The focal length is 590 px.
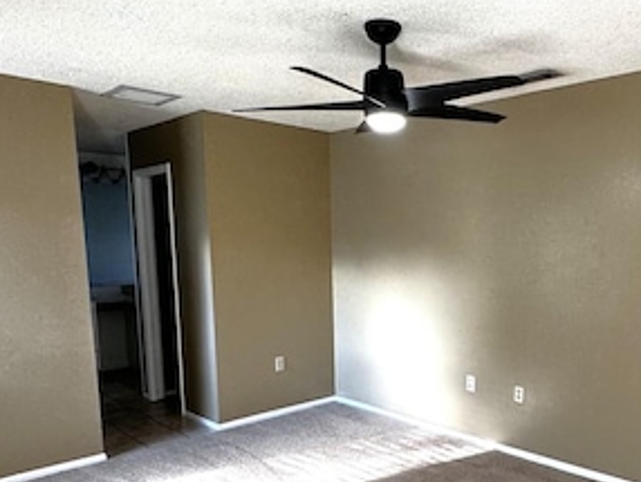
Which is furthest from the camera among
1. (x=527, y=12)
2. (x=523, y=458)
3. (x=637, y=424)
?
(x=523, y=458)

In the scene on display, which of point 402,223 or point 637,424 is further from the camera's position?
point 402,223

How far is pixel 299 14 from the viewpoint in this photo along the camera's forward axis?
8.79 ft

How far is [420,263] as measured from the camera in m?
4.41

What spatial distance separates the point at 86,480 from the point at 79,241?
4.83 ft

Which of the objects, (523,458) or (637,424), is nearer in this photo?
(637,424)

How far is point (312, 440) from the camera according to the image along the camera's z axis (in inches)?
167

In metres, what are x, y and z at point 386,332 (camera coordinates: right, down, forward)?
(0.56, 0.77, 4.73)

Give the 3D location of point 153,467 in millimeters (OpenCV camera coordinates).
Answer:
(-1057, 1498, 3890)

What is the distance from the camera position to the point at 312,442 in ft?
13.8

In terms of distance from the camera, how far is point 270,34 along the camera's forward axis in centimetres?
295

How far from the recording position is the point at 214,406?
465 centimetres

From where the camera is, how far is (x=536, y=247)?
3.59m

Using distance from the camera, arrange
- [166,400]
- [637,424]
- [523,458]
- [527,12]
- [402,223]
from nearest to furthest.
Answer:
1. [527,12]
2. [637,424]
3. [523,458]
4. [402,223]
5. [166,400]

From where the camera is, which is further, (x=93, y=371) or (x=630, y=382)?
(x=93, y=371)

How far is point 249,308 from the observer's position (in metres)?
4.78

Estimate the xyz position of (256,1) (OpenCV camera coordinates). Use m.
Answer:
(-0.22, -0.92, 2.58)

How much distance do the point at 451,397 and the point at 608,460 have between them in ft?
4.19

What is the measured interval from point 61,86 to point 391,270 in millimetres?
2435

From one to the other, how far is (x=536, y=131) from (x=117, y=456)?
11.5ft

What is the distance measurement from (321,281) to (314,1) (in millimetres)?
2962

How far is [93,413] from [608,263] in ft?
11.1

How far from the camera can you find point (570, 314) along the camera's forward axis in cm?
339
